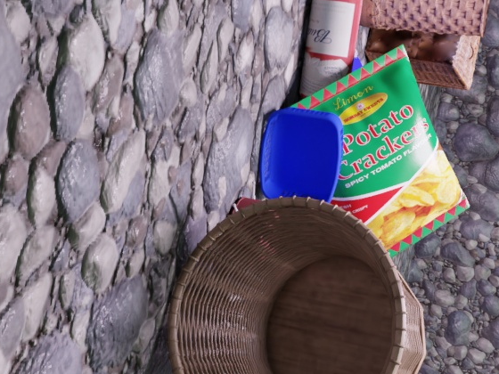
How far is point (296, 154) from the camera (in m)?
0.96
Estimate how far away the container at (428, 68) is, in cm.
152.1
